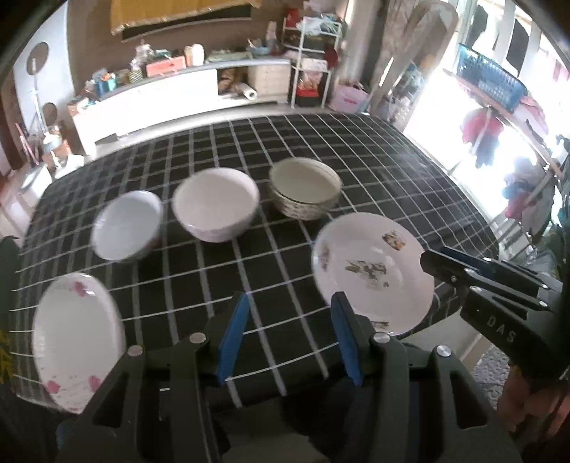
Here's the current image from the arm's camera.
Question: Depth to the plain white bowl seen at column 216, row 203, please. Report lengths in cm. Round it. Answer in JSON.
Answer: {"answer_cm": 30}

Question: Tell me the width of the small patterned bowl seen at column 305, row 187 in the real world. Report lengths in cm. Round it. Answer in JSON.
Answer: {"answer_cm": 10}

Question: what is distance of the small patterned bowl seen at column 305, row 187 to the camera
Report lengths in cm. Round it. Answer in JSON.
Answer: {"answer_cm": 31}

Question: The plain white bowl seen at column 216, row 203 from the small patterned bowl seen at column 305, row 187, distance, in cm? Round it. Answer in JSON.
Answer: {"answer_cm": 13}

